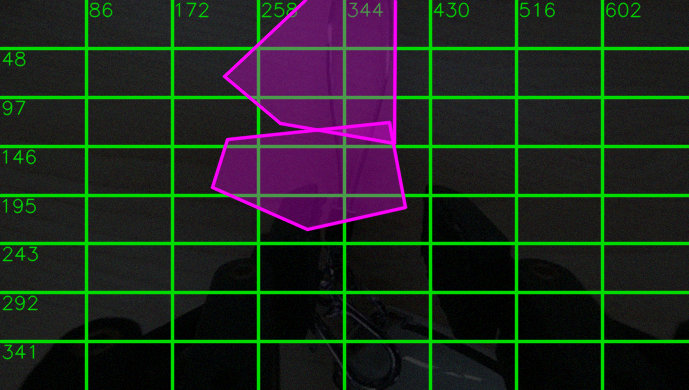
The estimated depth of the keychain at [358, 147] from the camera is 5.1 in.
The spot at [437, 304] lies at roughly 5.4 in from the camera.
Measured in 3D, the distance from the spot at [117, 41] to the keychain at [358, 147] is 3.8 in.
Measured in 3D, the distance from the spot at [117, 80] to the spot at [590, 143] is 6.9 in.
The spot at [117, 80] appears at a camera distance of 5.1 in.
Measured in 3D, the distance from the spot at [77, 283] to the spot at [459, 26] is 7.0 in.
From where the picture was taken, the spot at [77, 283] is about 5.6 in away.
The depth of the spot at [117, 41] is 5.0 in.
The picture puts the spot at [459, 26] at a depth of 4.9 in.
